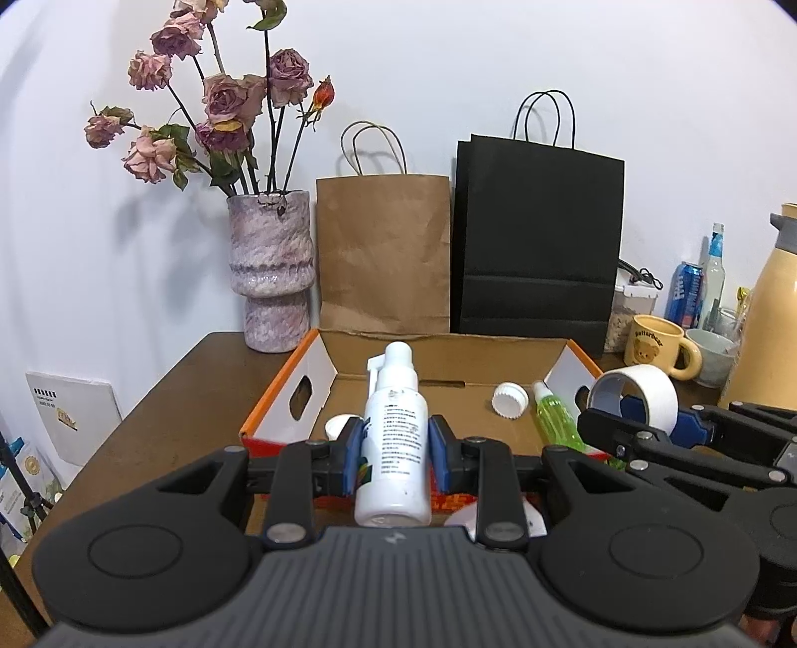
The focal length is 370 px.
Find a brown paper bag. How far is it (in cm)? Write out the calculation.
Pixel: (383, 228)
Edges: (317, 227), (450, 227)
Size in the image = 450 - 317 = 133 px
Real size ≈ 20.4 cm
Distance from the camera = focal length · real size / size in the image = 370 · 20.4 / 133 = 56.8 cm
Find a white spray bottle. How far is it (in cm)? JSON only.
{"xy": [394, 455], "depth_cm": 12.7}
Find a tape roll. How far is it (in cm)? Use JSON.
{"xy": [657, 392], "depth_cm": 13.5}
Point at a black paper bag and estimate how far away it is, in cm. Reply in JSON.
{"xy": [538, 212], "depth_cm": 48.1}
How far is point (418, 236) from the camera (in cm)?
53.7
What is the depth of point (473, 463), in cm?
10.4
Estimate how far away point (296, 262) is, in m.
0.509
